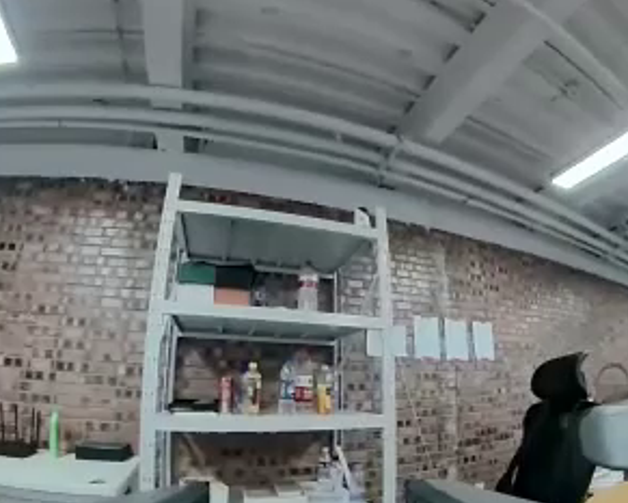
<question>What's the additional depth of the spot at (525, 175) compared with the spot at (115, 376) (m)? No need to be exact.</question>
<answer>About 1.3 meters.</answer>
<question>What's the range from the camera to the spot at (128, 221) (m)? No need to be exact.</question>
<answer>About 1.8 meters.</answer>
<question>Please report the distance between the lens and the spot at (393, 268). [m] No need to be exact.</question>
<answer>About 2.3 meters.</answer>
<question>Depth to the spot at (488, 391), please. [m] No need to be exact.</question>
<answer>About 2.1 meters.</answer>
